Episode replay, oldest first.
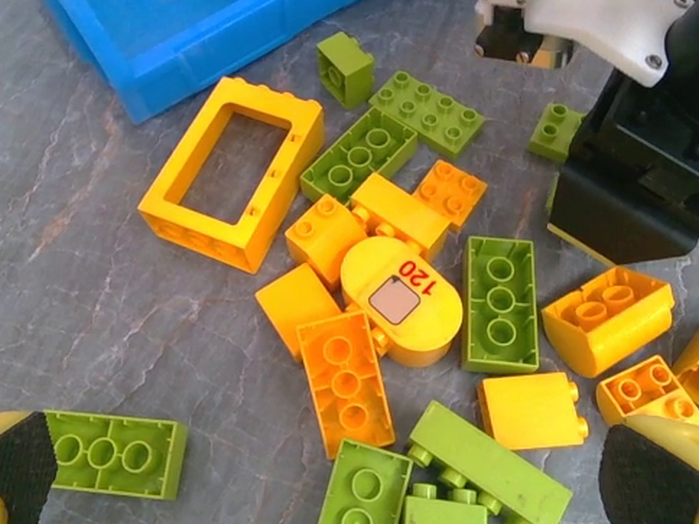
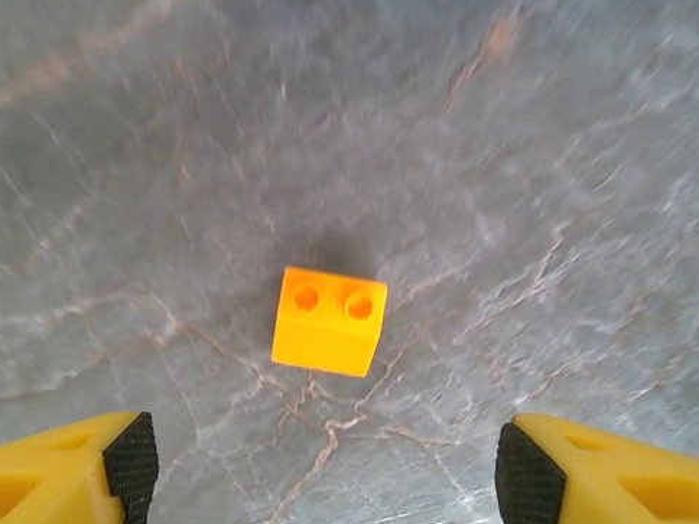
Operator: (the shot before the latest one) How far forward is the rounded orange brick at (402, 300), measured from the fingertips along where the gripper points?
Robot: 15.2 cm
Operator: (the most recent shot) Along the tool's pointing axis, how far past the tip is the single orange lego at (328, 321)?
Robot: 7.2 cm
